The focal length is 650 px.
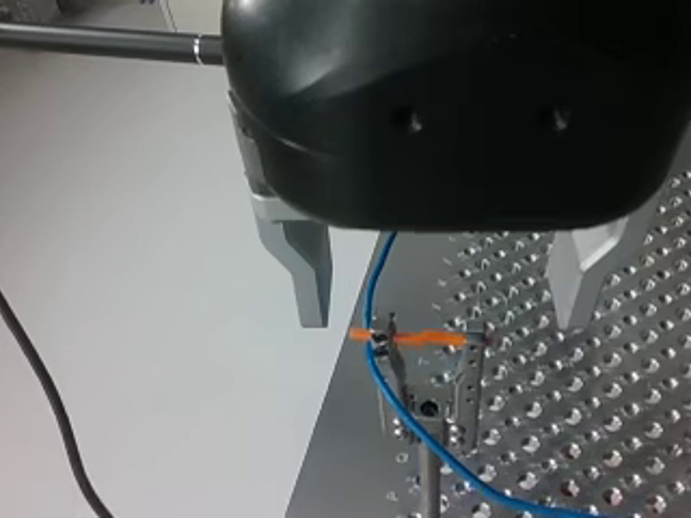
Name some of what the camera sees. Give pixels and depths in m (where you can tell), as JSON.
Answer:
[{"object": "orange clip", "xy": [407, 337], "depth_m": 0.185}, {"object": "cable", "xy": [370, 292]}]

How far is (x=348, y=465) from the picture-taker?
0.331 meters

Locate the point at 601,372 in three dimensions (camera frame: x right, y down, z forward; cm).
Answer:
(14.0, 6.2, 35.0)

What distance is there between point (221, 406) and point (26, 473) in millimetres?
324

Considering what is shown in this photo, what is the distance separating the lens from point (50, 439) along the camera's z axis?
1155 millimetres

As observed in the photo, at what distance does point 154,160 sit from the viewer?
1.682 meters

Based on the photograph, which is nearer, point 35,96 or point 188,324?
point 188,324

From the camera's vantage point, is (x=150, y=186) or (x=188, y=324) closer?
(x=188, y=324)

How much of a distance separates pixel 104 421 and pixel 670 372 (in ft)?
3.366

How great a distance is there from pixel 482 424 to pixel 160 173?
4.696ft

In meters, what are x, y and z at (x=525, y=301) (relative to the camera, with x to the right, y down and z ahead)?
(0.109, 0.025, 0.390)

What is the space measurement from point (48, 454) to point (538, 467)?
40.74 inches

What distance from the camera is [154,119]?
1.807m

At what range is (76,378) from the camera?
1.229m

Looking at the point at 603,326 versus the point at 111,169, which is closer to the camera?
the point at 603,326

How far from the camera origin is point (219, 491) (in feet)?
3.461

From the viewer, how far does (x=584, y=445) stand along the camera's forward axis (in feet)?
1.056

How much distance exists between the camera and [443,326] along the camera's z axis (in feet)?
1.261
